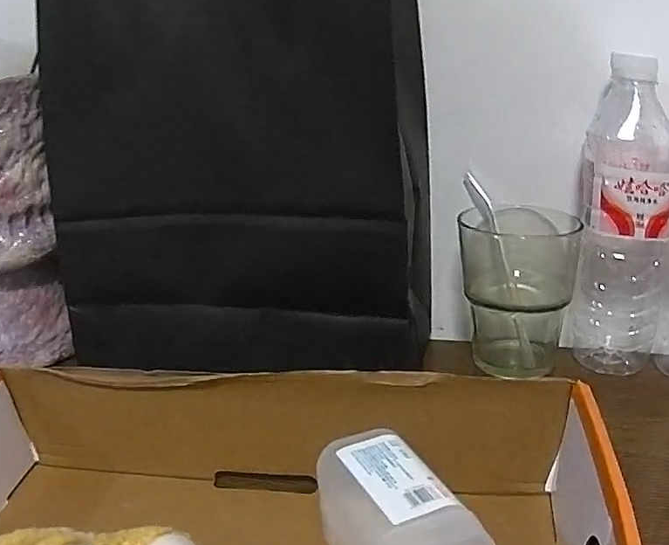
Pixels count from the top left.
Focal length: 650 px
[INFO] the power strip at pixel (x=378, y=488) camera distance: No power strip visible
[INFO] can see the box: Y
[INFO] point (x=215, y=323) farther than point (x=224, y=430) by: 10 centimeters
